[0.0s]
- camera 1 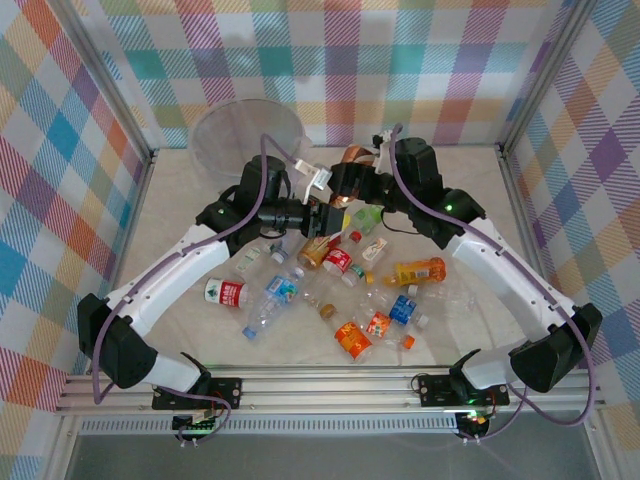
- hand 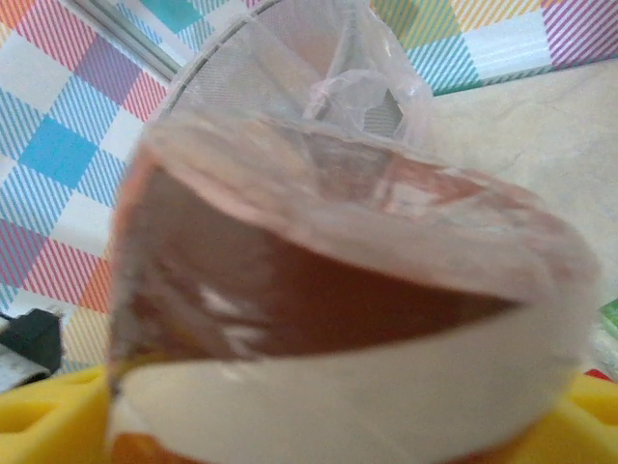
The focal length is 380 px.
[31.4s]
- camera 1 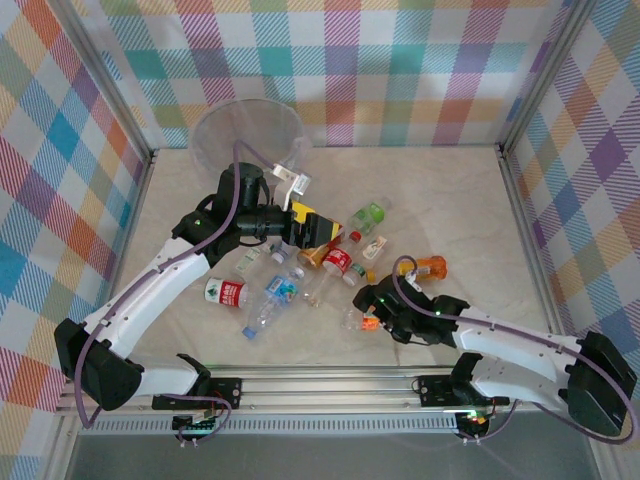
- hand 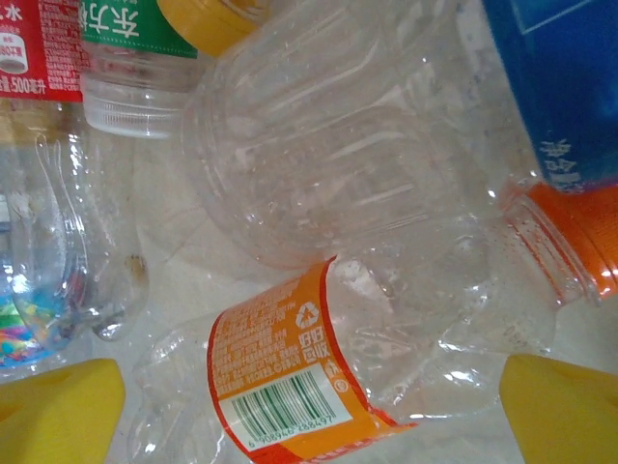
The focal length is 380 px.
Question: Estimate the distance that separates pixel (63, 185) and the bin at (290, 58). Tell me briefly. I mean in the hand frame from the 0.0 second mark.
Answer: 17.5 inches

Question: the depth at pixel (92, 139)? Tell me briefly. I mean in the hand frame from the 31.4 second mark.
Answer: 8.6 inches, roughly.

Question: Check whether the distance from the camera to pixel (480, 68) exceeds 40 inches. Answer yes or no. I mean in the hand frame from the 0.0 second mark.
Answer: No

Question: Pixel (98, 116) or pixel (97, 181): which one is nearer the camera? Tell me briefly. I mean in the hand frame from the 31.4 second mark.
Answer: Closer: pixel (98, 116)

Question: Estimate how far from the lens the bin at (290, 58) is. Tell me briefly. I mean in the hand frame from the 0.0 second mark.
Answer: 16.7 inches from the camera.

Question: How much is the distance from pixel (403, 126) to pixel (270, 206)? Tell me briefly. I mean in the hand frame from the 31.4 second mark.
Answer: My estimate is 2.5 inches.

